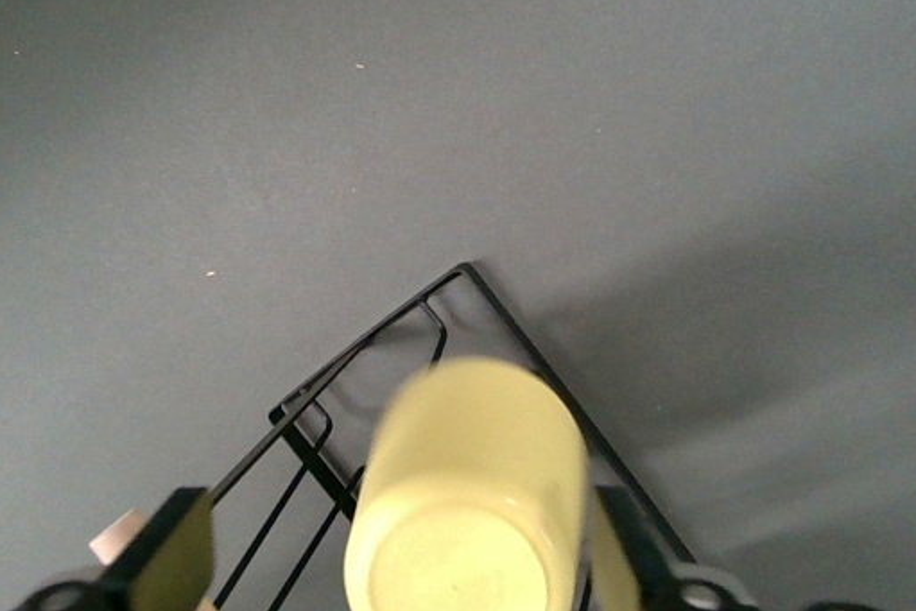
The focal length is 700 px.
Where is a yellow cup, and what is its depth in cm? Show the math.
Position in the image: (461, 554)
Edges: (361, 497), (578, 551)
Apparent span = sqrt((578 - 361)**2 + (551 - 497)**2) = 224 px
Real span ~ 5.4 cm
Depth = focal length * real span / apparent span = 700 * 5.4 / 224 = 16.9 cm
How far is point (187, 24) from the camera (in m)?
0.322
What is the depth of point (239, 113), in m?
0.327
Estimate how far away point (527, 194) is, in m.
0.304
